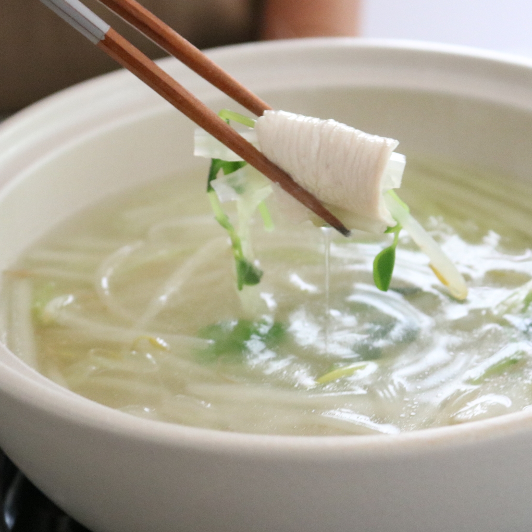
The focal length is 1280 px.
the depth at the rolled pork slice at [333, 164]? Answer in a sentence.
The distance between the camera and the rolled pork slice at [333, 164] comes out to 37.1 cm.

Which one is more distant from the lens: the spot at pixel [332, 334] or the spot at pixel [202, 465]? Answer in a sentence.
Looking at the spot at pixel [332, 334] and the spot at pixel [202, 465], the one further back is the spot at pixel [332, 334].

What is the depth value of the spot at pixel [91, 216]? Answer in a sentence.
The range from the camera to the spot at pixel [91, 216] is 49.2 cm.

